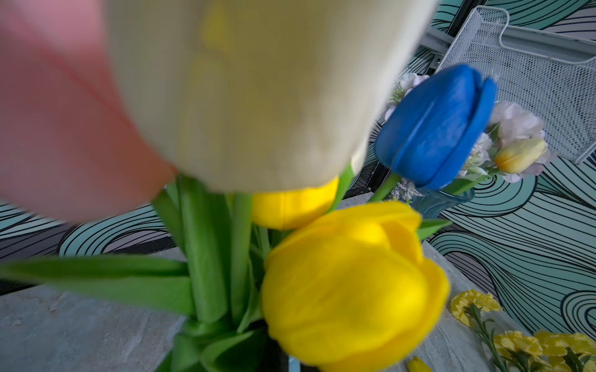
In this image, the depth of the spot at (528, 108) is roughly 352 mm.
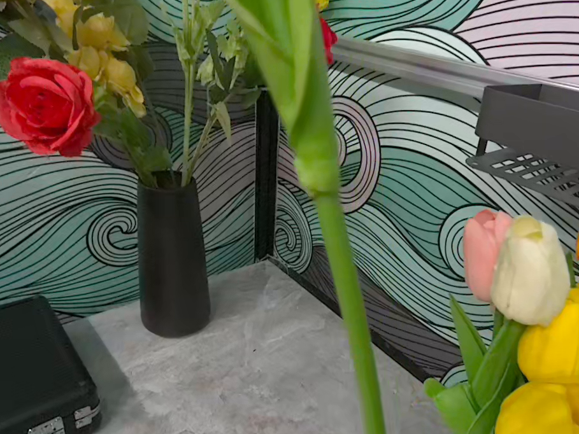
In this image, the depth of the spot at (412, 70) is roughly 531 mm.
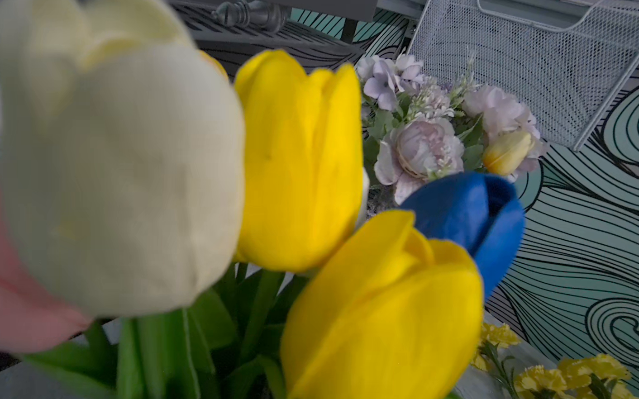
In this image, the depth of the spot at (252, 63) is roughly 69 mm.
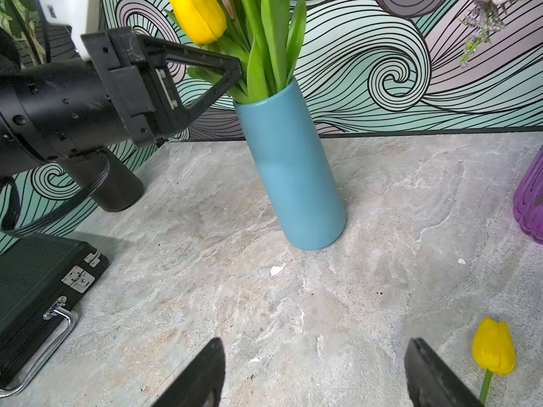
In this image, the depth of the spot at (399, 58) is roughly 448 mm.
